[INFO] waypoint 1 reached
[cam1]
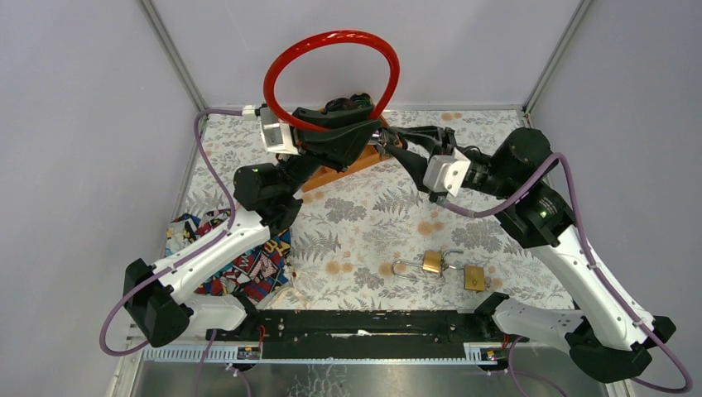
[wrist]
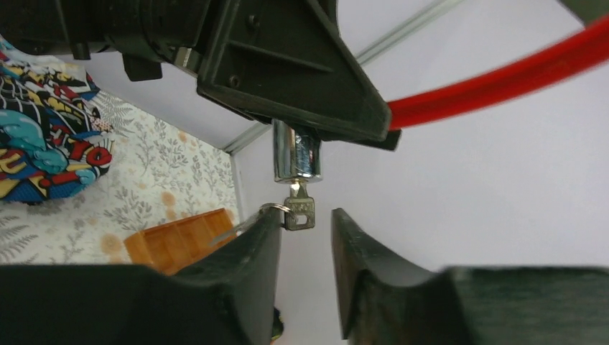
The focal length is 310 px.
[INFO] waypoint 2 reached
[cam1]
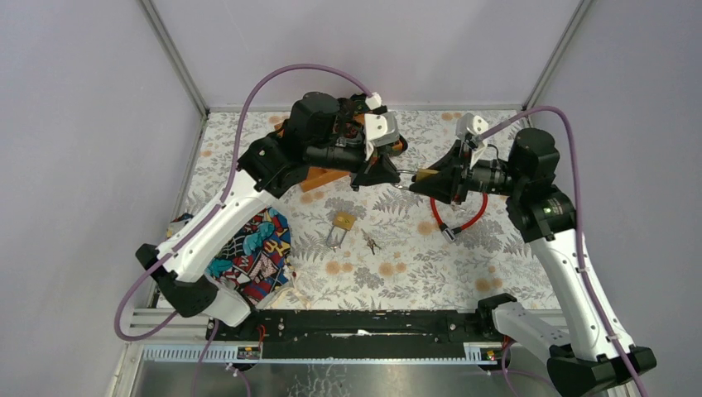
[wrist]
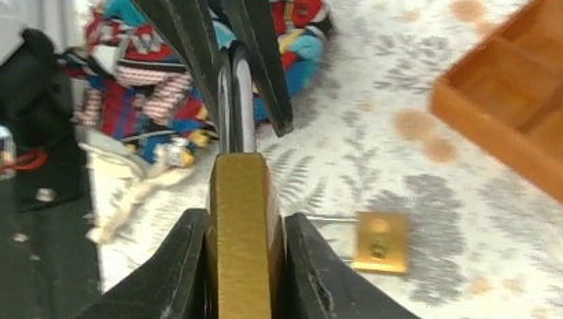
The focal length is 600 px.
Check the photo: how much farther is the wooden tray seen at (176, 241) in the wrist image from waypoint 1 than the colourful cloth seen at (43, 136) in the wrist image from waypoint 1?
~16.8 cm

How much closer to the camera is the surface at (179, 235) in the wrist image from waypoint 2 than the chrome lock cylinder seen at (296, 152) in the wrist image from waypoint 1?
2.3 cm

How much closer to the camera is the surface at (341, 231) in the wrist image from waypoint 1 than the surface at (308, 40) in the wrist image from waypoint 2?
48.1 cm

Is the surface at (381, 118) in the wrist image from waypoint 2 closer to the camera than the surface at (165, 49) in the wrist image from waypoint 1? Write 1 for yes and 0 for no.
0

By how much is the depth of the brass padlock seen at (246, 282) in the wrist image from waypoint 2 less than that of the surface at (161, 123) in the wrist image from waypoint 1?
73.3 cm

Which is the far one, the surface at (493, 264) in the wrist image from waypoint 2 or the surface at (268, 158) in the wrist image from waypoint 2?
The surface at (268, 158) in the wrist image from waypoint 2

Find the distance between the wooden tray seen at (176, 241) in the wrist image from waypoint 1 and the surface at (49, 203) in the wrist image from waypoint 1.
~22.7 cm

